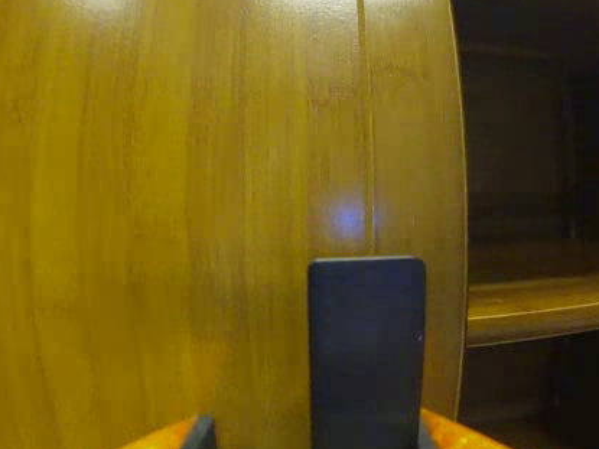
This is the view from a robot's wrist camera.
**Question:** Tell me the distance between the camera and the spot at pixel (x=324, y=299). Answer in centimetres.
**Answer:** ~12.3 centimetres

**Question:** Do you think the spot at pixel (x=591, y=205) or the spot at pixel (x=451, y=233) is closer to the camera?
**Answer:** The spot at pixel (x=451, y=233)

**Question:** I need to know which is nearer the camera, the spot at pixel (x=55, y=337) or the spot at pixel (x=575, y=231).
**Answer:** The spot at pixel (x=55, y=337)

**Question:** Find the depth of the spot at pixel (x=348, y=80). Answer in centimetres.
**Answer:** ~15.6 centimetres

